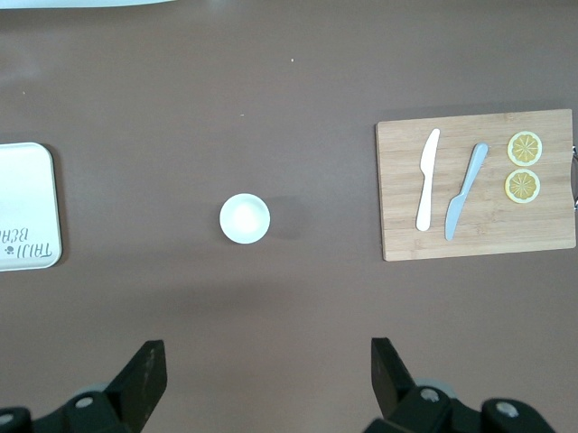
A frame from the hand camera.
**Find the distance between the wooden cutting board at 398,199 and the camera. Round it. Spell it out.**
twenty-three inches

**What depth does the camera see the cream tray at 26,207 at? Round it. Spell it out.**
twenty-four inches

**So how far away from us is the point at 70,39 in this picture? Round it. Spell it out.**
twenty-four inches

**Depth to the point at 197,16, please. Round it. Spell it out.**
twenty-three inches

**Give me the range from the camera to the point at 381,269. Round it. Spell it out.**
twenty-four inches

